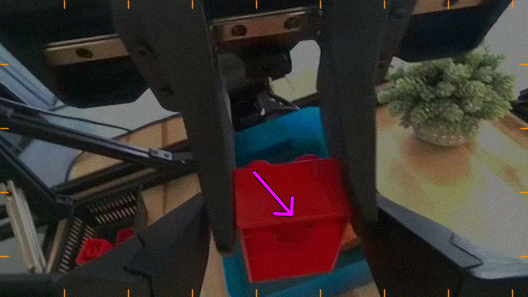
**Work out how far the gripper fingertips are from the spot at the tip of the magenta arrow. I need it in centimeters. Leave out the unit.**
1.1

